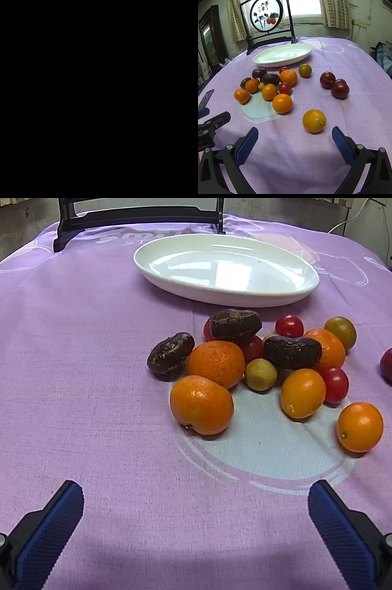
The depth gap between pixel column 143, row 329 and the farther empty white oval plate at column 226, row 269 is 11 centimeters.
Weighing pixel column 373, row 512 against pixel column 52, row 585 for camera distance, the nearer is pixel column 52, row 585.
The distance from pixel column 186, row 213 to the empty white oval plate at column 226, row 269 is 25 centimeters.
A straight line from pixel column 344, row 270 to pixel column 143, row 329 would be 42 centimeters long.
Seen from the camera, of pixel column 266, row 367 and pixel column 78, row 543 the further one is pixel column 266, row 367.
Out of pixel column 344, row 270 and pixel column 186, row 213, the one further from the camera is pixel column 186, row 213.
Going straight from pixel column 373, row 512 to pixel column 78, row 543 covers 19 centimeters.
